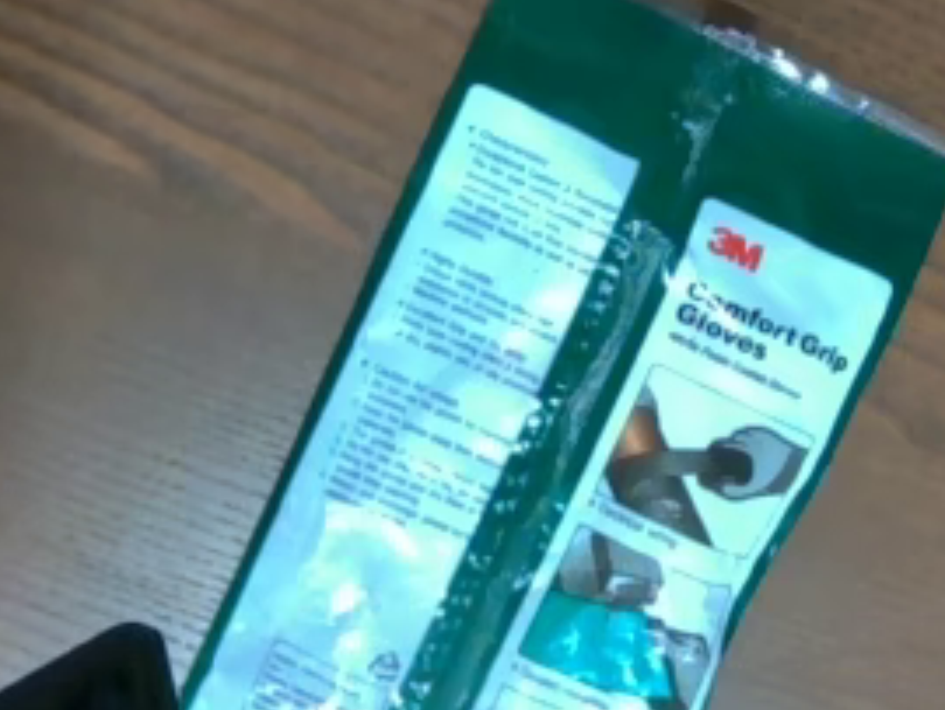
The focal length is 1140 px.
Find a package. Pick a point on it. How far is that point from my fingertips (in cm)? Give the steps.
Where the fingertips would meet: at (631, 694), depth ≈ 9.5 cm
Package: at (652, 253), depth ≈ 30.6 cm
Ahead = object depth - fingertip depth = 30.6 - 9.5 = 21.1 cm
Right of the fingertips ≈ 0.3 cm
Down from the fingertips ≈ -4.4 cm
Straight-line distance = √(ahead² + right² + down²) = √(21.1² + 0.3² + (-4.4)²) = 21.6 cm
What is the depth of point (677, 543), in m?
0.305
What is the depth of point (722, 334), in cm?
30.7
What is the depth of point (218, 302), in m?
0.312
